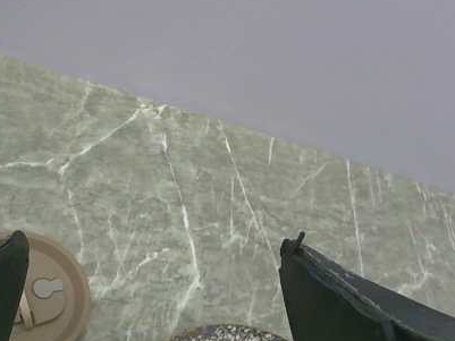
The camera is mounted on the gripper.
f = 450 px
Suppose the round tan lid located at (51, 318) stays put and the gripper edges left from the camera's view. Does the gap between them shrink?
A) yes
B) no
A
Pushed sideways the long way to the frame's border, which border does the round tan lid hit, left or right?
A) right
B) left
A
